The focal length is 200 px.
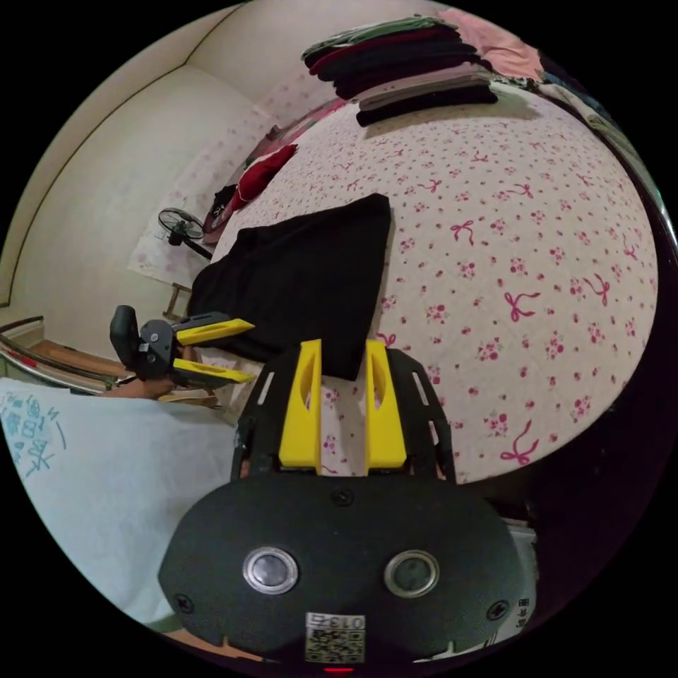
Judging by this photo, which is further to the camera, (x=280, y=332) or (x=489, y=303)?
(x=280, y=332)

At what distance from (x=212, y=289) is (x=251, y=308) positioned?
0.976 feet

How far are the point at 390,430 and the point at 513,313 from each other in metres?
0.155

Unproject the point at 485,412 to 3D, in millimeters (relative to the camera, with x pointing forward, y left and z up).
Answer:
(129, -118, -56)

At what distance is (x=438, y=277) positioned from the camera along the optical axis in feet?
0.582

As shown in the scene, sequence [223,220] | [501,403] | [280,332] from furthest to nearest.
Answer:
1. [223,220]
2. [280,332]
3. [501,403]

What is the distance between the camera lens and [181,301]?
159.8 centimetres

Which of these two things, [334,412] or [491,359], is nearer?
[491,359]

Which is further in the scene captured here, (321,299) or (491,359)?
(321,299)

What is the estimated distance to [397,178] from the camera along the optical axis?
238 mm

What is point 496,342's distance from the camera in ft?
0.444

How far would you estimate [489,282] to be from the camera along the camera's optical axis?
0.147 m

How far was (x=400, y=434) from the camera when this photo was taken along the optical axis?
0.220 feet

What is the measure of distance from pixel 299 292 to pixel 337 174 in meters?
0.305

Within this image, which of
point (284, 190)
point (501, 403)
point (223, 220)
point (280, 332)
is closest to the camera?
point (501, 403)

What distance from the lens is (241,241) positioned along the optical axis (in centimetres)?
43.9

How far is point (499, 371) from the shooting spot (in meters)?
0.129

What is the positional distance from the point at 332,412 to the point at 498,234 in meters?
0.264

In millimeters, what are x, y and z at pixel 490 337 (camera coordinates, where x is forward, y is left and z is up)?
(139, -128, 5)

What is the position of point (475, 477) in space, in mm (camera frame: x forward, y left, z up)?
(117, -112, -110)

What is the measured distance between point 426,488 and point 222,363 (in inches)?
18.17

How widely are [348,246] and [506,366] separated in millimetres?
223

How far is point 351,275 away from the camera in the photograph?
0.747ft
